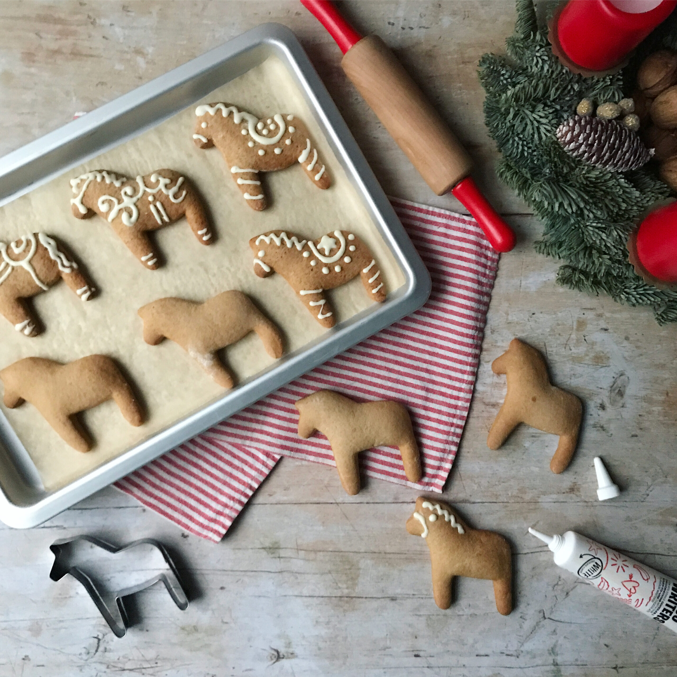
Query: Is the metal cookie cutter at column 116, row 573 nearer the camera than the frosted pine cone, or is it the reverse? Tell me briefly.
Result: The frosted pine cone, by the look of it.
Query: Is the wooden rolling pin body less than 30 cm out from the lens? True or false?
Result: False.
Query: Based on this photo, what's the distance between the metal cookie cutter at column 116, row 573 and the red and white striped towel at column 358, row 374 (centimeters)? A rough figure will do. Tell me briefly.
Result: It's about 21 cm.
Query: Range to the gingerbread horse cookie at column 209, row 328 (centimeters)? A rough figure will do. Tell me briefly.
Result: Estimated at 50 cm.
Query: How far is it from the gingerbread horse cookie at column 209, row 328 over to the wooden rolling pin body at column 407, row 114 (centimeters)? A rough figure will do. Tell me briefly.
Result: It's about 18 cm.
